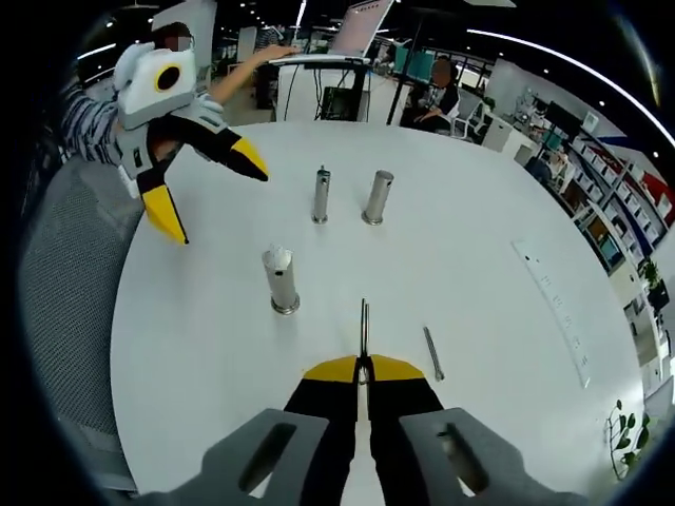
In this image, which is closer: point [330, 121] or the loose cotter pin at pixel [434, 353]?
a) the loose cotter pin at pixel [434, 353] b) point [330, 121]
a
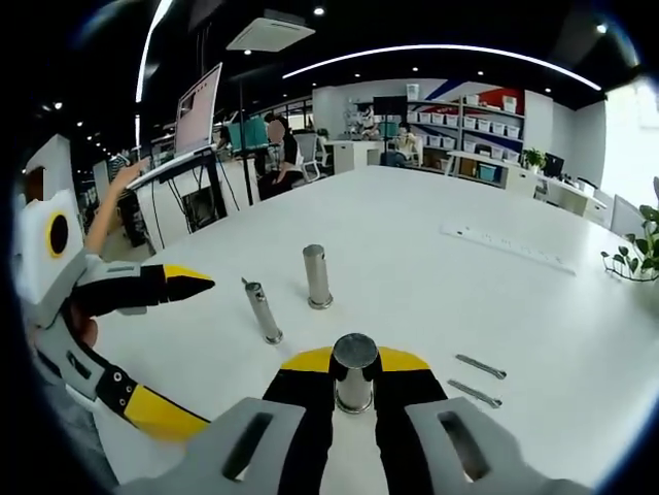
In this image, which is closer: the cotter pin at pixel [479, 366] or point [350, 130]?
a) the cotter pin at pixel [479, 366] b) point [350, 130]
a
